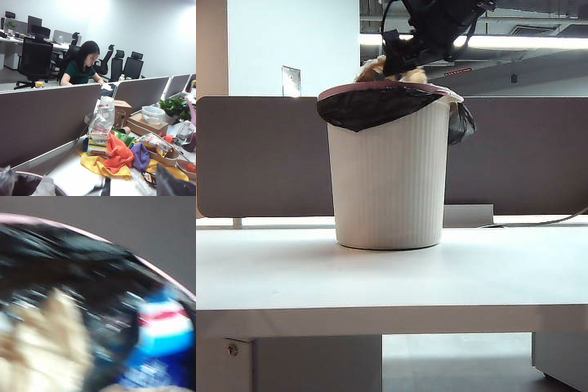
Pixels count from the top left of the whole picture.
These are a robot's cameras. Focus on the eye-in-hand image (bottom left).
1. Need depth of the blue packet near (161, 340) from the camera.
About 21.7 centimetres from the camera.
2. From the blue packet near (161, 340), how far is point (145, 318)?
About 2.6 centimetres apart.
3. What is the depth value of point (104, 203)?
Its depth is about 51.9 centimetres.
